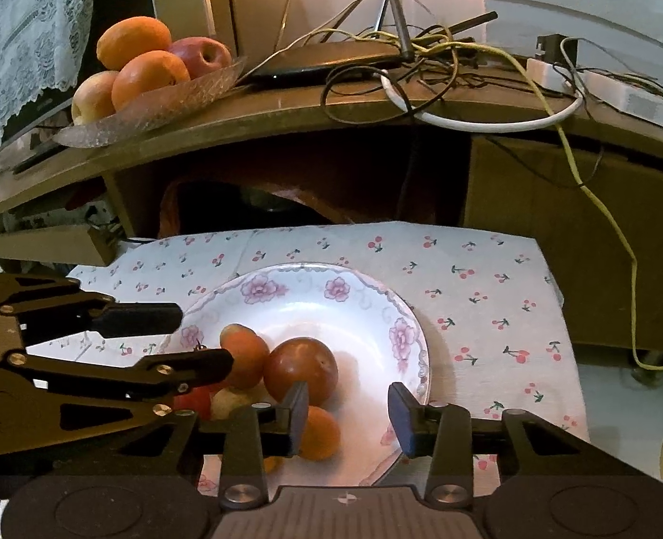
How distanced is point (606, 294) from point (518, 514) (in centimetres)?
35.6

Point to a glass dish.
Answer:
(155, 111)

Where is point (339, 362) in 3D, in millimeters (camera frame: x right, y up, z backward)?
(5, -58, -218)

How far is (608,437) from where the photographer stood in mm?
357

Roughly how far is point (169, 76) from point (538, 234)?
1.217 feet

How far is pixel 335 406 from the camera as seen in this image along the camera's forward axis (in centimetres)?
19.5

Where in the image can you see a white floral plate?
[346,293]

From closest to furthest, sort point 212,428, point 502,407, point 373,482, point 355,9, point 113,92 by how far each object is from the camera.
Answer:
point 212,428 < point 373,482 < point 502,407 < point 113,92 < point 355,9

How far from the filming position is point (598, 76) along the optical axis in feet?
0.945

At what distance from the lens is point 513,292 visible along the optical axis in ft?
0.796

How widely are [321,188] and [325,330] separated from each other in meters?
0.183

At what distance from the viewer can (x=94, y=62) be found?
44.6cm

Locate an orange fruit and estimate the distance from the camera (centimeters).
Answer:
(319, 433), 16.0 centimeters

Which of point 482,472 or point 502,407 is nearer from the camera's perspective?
point 482,472

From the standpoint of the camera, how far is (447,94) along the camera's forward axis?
0.260 meters

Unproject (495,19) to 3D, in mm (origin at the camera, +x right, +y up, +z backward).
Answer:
(238, 387, -394)

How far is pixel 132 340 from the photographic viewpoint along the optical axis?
27.6 cm

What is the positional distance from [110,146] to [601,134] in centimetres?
47.4

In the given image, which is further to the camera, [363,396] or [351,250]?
[351,250]

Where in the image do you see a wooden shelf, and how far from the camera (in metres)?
[299, 106], 0.268 metres

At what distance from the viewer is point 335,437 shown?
6.40 inches
